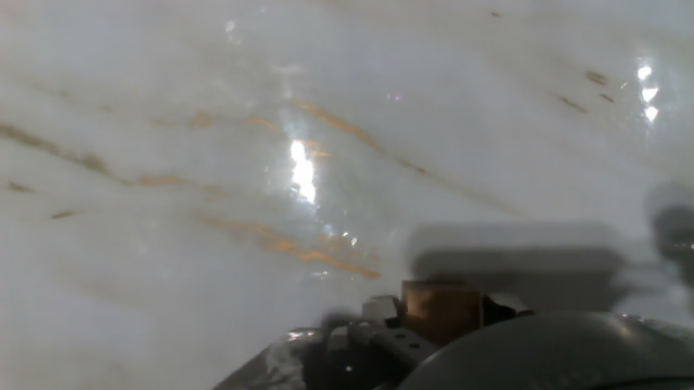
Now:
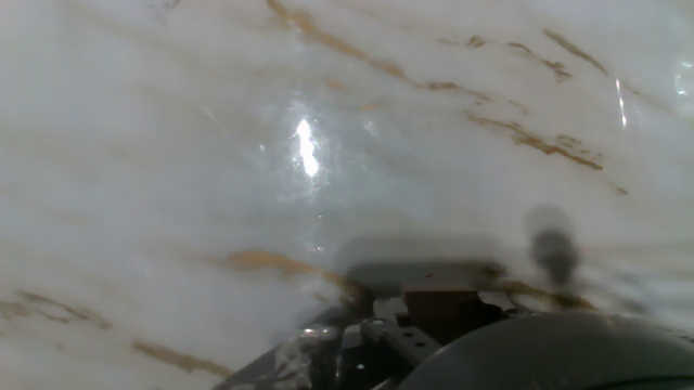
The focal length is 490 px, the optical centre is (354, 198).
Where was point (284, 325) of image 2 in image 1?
out of view
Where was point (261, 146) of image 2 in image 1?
out of view
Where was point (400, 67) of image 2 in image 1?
[103, 161]
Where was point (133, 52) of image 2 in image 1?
out of view
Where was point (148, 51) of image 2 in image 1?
out of view
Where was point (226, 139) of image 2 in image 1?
out of view
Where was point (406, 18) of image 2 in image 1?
[108, 98]
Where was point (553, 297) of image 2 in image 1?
out of view
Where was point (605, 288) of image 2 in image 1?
out of view
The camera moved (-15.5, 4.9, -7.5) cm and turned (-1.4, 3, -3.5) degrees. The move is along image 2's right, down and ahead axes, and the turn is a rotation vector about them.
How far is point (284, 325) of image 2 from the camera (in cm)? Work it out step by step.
Match in image 1: out of view, so can't triangulate
Depth by eye ≈ 29.2 cm
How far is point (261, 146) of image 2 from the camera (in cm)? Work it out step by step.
Match in image 1: out of view, so can't triangulate
Depth by eye ≈ 29.3 cm
